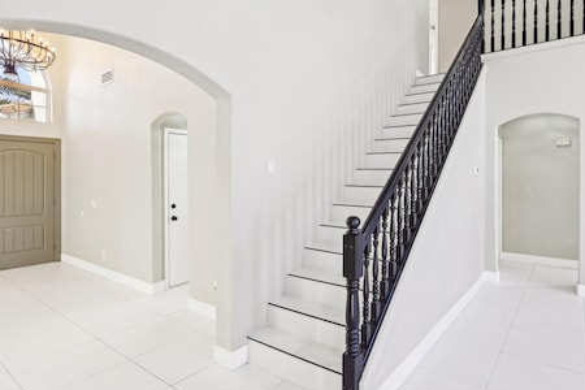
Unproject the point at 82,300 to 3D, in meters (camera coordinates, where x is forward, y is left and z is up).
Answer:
(4.74, 2.57, -1.31)

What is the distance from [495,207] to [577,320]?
171cm

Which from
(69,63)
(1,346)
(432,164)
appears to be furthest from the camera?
(69,63)

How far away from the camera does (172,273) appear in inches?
198

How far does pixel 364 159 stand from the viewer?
430 cm

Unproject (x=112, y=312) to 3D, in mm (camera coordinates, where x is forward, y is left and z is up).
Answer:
(4292, 2009, -1331)

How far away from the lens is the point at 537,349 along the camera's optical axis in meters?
2.86

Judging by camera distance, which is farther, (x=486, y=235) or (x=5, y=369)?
(x=486, y=235)

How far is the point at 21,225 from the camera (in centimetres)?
664

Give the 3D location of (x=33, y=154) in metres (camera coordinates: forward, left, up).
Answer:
(6.73, 4.52, 0.74)

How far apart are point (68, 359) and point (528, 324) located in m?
4.29

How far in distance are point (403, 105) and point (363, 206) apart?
2.27 metres

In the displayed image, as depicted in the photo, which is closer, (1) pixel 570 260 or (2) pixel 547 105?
(2) pixel 547 105

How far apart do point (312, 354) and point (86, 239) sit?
5069 millimetres

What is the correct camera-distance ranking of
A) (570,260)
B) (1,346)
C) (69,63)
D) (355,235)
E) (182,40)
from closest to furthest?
(355,235)
(182,40)
(1,346)
(570,260)
(69,63)

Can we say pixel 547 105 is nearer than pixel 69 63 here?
Yes

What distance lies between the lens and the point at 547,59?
4.22 metres

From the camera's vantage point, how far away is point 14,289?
539cm

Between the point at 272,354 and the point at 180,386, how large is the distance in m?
0.69

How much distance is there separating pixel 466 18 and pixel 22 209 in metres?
8.79

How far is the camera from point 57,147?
6935mm

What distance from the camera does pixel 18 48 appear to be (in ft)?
15.5

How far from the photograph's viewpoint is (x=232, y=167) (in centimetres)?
277
